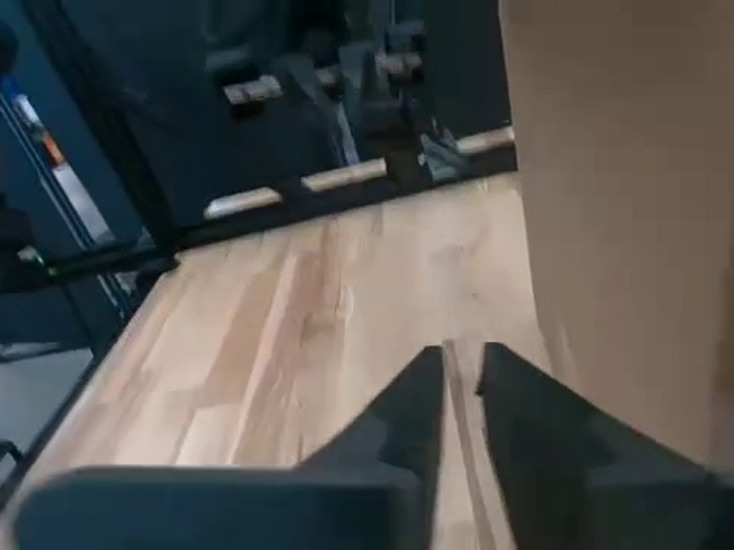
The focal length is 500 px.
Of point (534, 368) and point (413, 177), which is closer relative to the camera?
point (534, 368)

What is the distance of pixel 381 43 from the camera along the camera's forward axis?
1.471ft

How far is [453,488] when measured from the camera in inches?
12.06

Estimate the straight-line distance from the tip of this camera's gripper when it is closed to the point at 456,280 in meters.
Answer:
0.393

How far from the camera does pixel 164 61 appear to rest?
649mm

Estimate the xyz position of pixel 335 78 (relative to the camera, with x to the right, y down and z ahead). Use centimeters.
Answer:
(-2.7, -17.5, 44.6)

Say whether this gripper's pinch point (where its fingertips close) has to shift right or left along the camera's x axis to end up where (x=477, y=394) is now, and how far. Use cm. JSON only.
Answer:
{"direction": "right", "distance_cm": 6.3}

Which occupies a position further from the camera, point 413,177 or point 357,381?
point 413,177

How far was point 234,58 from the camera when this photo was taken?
42.6 centimetres

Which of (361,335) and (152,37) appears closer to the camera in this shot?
(361,335)

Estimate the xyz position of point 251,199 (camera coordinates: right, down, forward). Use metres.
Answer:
(-0.165, -0.109, 0.735)

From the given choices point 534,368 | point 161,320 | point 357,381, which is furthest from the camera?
point 161,320

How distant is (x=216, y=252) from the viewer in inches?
27.91

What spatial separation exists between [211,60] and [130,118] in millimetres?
301

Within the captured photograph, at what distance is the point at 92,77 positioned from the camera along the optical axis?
0.628 m

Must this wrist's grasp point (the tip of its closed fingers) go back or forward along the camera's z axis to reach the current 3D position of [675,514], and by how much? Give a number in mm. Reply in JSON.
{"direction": "back", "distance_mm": 69}

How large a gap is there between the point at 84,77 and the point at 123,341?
325 mm

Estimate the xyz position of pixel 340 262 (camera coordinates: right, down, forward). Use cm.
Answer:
(-3.0, -1.5, 58.9)

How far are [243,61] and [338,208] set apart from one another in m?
0.298

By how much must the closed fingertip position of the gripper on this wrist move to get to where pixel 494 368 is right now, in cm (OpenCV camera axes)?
(0.3, -0.2, -1.7)

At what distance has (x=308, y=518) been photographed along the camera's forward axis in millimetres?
35

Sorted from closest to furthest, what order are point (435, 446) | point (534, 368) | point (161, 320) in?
1. point (435, 446)
2. point (534, 368)
3. point (161, 320)

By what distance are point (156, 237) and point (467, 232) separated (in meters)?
0.444

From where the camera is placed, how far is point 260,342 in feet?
1.621

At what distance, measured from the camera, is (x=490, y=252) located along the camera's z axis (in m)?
0.519

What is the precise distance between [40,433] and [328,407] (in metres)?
0.275

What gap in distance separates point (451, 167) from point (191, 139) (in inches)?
14.02
